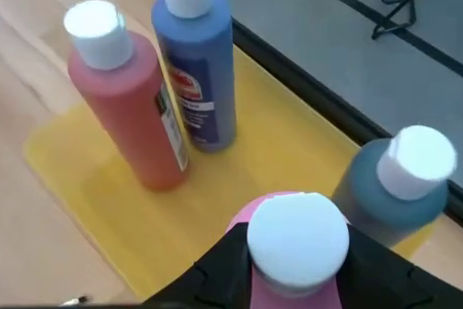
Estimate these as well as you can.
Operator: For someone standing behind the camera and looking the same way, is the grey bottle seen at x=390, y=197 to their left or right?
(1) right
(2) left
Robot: 1
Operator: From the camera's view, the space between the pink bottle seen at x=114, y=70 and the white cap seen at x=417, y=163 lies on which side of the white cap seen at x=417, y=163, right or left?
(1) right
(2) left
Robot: 2
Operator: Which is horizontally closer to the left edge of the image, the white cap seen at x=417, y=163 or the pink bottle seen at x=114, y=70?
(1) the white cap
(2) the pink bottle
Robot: 2
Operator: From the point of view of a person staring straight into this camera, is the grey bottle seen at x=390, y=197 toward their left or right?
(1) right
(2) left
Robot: 2
